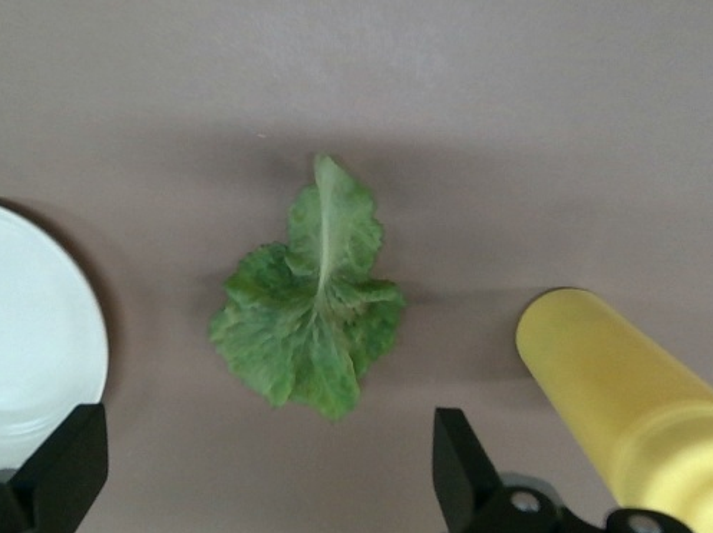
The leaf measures 11 cm across.
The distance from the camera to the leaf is 36 cm.
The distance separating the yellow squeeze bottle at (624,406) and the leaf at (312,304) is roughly 18 cm.
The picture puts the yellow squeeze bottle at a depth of 24 cm.
